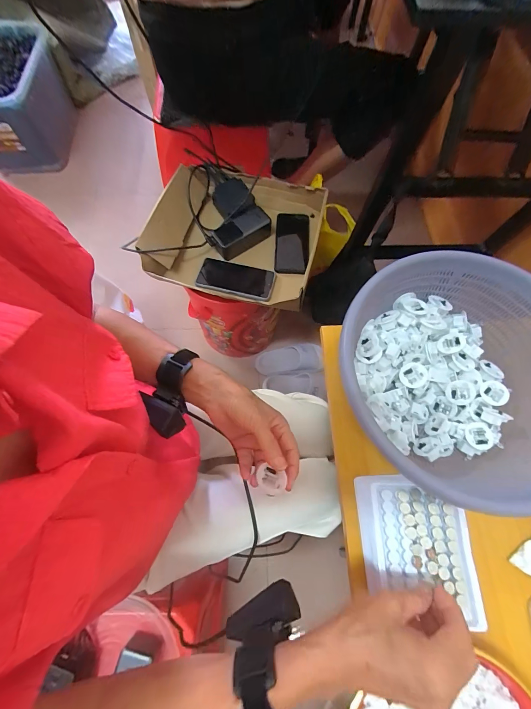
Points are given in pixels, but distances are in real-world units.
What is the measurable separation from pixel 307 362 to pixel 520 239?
593 millimetres

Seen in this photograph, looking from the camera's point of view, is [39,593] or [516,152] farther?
[516,152]

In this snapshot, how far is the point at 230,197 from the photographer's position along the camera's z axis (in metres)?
0.680

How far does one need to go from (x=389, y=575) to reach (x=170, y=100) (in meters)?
0.868

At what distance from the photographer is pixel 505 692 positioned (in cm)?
30.8

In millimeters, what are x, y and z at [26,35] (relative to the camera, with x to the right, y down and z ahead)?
(-796, -1061, 995)

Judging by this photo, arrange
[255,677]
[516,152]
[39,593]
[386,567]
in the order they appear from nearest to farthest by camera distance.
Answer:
[39,593], [255,677], [386,567], [516,152]

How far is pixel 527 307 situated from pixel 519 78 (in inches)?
26.13

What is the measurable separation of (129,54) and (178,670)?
67.86 inches

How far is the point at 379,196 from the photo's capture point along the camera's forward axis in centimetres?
62.7

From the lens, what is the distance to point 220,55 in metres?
0.455

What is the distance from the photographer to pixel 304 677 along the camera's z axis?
8.98 inches

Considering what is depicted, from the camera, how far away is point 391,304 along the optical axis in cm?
41.3

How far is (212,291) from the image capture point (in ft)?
1.992

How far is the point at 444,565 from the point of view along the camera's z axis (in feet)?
0.989

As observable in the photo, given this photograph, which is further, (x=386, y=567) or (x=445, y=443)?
(x=445, y=443)

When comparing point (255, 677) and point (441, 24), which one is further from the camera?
point (441, 24)

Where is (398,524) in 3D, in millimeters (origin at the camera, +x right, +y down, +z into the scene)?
(141, 181, 317)

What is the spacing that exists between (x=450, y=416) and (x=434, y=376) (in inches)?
2.27

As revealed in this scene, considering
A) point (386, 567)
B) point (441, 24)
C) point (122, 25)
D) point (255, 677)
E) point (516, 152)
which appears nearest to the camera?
point (255, 677)

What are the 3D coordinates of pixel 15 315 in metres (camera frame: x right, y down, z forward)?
(-0.139, -0.021, 0.166)

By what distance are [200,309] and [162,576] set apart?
49.3 centimetres

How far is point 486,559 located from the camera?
1.206ft
